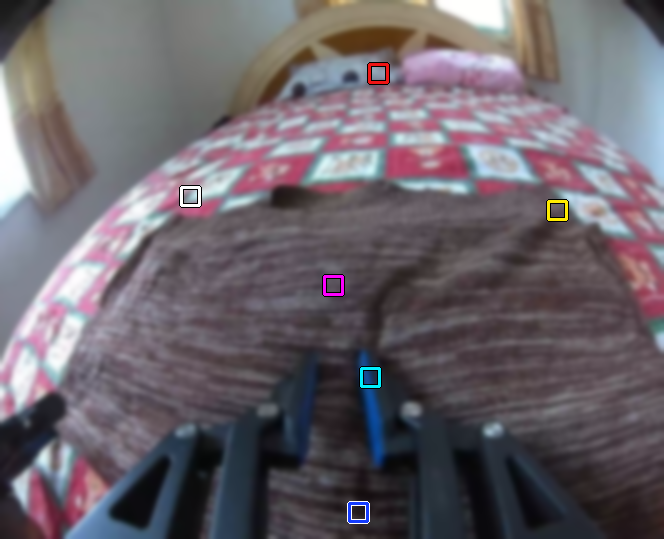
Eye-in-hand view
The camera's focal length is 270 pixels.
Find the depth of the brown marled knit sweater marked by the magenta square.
It's roughly 14.3 cm from the lens.

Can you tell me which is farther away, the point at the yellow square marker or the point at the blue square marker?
The point at the yellow square marker is more distant.

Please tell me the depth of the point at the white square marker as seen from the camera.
34.6 cm, roughly.

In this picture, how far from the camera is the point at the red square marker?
That's 101.5 cm.

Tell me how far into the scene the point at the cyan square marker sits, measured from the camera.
The depth is 9.0 cm.

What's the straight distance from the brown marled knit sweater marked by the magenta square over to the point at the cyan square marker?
Approximately 6.3 cm.

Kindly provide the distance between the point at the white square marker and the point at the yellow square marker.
roughly 42.7 cm

